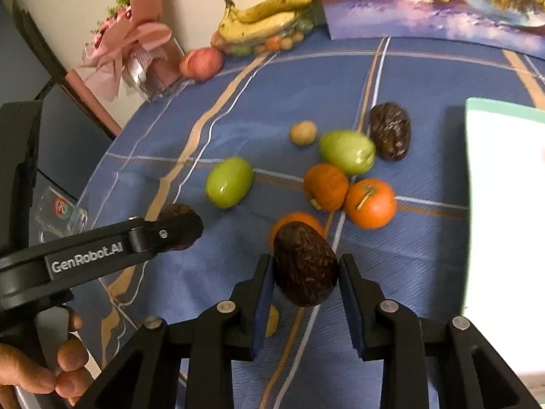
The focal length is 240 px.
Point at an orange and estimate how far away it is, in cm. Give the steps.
Pixel: (370, 204)
Edge pixels: (344, 203), (396, 203)
Span in pixels = 396 - 344 = 52 px
Physical span ≈ 3.5 cm
Distance = focal length * physical span / span in pixels = 240 * 3.5 / 52 = 16.2 cm
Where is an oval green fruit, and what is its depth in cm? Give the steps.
Pixel: (229, 182)
Edge pixels: (212, 201), (247, 162)
Span in pixels = sqrt((247 - 212)^2 + (201 - 162)^2) = 52 px
Physical span ≈ 4.8 cm
Distance = focal length * physical span / span in pixels = 240 * 4.8 / 52 = 22.2 cm
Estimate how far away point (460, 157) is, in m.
0.17
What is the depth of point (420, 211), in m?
0.17
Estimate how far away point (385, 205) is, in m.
0.15
